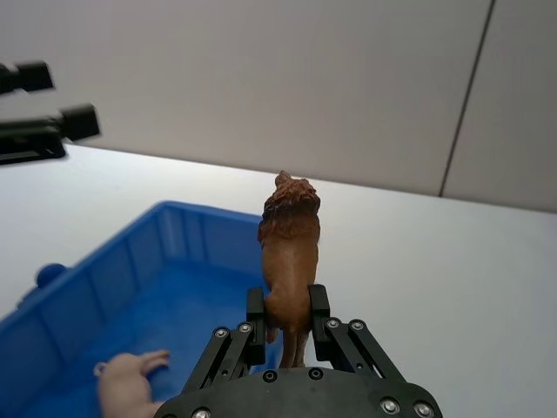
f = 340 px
Estimate the camera's range to the brown doll at (291, 248).
[1] 7.0 cm
[2] 16.6 cm
[3] 10.8 cm
[4] 25.4 cm
2
What's the distance to the point at (21, 260) from the camera position?
[1] 75.9 cm
[2] 39.8 cm
2
I want to know how far the point at (391, 144) is from the camera.
[1] 171.5 cm
[2] 53.0 cm
[3] 29.5 cm
[4] 95.3 cm
2
Straight-line distance, the point at (21, 260) to the brown doll at (291, 248)?
[1] 116.3 cm
[2] 22.4 cm
[3] 38.7 cm
[4] 67.1 cm
3
